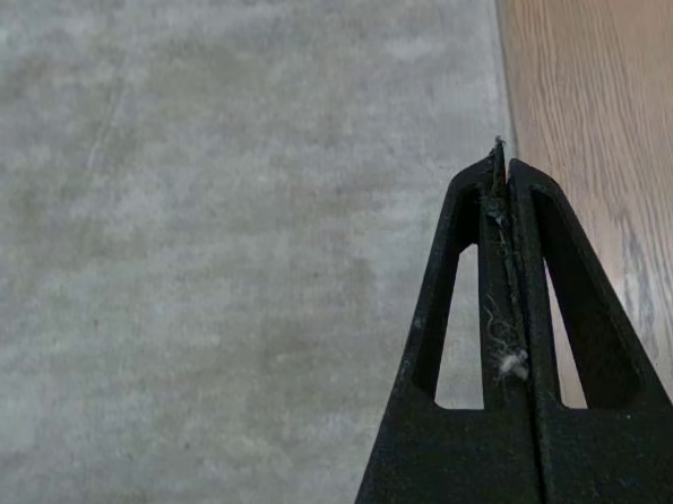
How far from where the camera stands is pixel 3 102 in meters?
0.894

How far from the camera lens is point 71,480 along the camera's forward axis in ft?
2.414

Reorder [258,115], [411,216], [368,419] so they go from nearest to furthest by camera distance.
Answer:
[368,419] → [411,216] → [258,115]

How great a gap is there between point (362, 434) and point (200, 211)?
29.4cm

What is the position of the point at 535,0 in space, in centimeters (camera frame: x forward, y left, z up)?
(84.1, -23.9, 30.2)

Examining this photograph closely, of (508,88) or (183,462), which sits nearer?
(183,462)

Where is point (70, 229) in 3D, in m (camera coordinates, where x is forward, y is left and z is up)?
(0.824, 0.278, 0.025)

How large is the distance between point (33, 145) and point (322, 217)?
345 millimetres

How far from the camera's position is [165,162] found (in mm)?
836

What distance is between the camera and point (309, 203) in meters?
0.789

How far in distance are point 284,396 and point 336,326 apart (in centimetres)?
8.3

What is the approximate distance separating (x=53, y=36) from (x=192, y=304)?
39.4cm

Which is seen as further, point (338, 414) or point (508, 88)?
point (508, 88)

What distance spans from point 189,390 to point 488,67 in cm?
47.1

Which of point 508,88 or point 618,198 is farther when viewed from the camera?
point 508,88

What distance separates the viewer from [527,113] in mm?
791

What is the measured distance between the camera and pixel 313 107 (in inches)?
32.67

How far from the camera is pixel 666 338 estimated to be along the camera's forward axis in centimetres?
68.2

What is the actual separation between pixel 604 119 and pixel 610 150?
0.131ft

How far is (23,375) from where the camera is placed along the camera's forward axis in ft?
2.560

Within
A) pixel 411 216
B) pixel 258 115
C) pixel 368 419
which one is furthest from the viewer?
pixel 258 115

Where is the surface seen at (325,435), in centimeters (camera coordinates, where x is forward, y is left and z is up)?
(70.2, 0.7, -17.1)

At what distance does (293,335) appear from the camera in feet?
2.437
